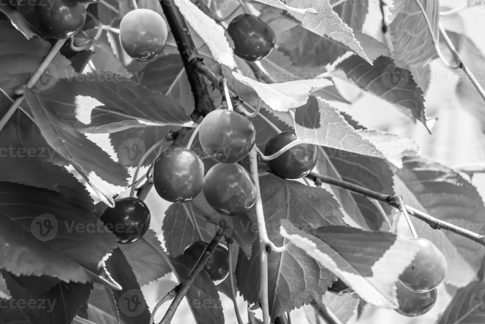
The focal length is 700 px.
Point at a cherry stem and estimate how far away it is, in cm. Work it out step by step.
Location: (141, 163)
Edges: (129, 195), (164, 137)
Size in pixels = sqrt((164 - 129)**2 + (195 - 137)**2) = 68 px
Physical size ~ 2.9 cm
Depth = focal length * physical size / size in pixels = 700 * 2.9 / 68 = 29.9 cm
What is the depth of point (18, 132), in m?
0.278
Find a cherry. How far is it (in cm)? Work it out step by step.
Location: (226, 136)
Edges: (200, 125), (252, 146)
Size in pixels = sqrt((252 - 200)**2 + (146 - 125)**2) = 56 px
Physical size ~ 1.9 cm
Depth = focal length * physical size / size in pixels = 700 * 1.9 / 56 = 23.8 cm
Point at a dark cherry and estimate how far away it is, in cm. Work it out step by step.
Location: (178, 174)
Edges: (177, 146), (178, 202)
Size in pixels = sqrt((178 - 177)**2 + (202 - 146)**2) = 56 px
Physical size ~ 2.0 cm
Depth = focal length * physical size / size in pixels = 700 * 2.0 / 56 = 25.0 cm
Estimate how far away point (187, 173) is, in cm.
24.9
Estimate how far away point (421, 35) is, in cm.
33.7
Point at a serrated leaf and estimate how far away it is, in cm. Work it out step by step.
Location: (110, 104)
Edges: (36, 96), (189, 117)
Size in pixels = sqrt((189 - 36)**2 + (117 - 96)**2) = 154 px
Physical size ~ 5.6 cm
Depth = focal length * physical size / size in pixels = 700 * 5.6 / 154 = 25.5 cm
